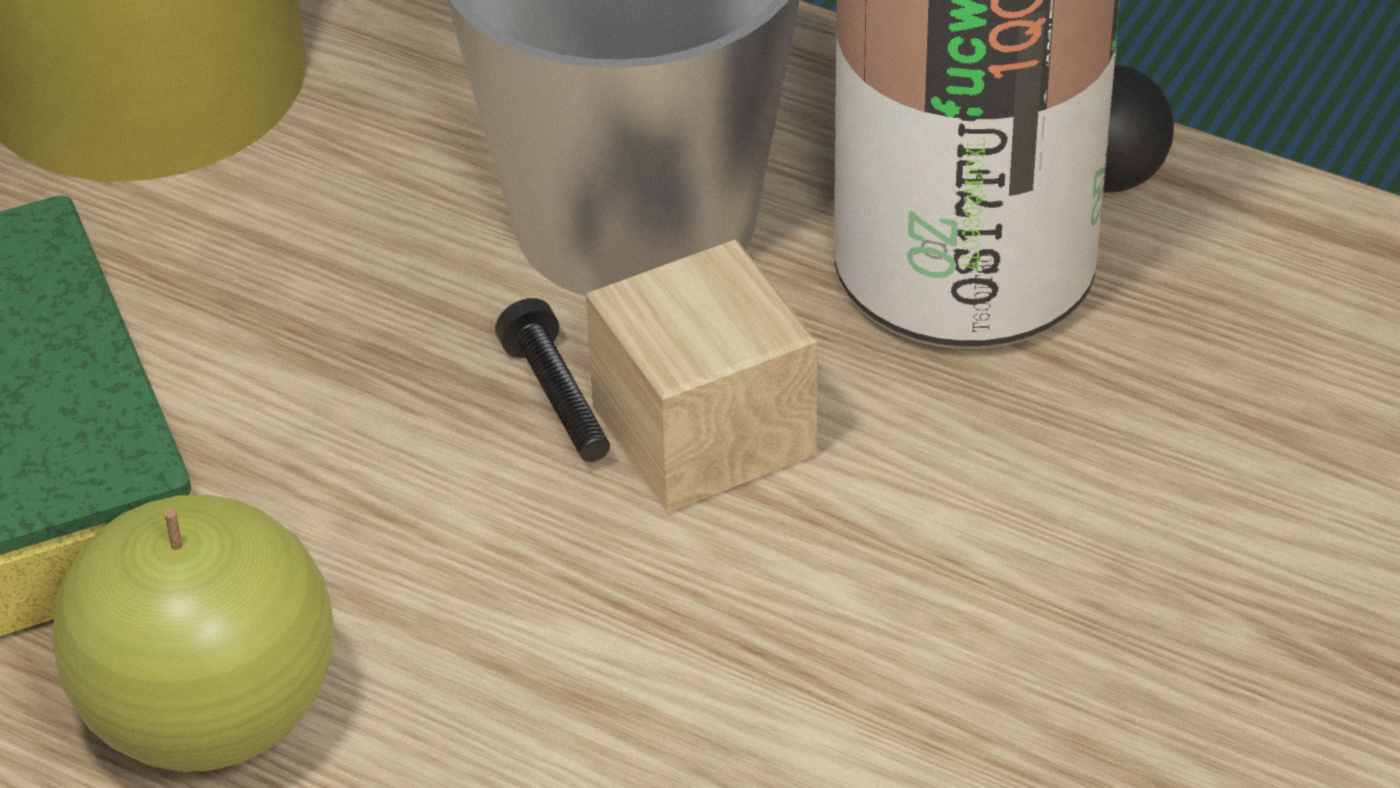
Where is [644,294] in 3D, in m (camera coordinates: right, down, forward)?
(-0.013, -0.023, 0.765)

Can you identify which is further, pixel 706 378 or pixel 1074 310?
pixel 1074 310

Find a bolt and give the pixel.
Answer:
[535,343]

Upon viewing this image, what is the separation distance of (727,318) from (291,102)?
0.18 meters

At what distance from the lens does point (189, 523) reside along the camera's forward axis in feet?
2.28

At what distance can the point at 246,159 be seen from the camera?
863mm

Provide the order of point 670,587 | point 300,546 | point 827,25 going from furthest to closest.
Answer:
point 827,25 → point 670,587 → point 300,546

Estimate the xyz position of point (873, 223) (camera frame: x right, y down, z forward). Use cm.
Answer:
(4.2, -4.1, 78.6)

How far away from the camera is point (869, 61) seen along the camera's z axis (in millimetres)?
754

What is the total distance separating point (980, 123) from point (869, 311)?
7.5 cm

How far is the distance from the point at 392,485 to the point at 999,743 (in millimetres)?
161

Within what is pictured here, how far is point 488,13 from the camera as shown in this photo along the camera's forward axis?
811 mm

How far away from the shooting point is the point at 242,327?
2.684ft

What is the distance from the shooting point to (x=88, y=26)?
82.1 cm

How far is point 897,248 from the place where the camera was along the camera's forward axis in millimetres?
785

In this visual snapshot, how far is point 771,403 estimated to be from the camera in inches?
29.95

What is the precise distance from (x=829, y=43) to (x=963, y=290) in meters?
0.13
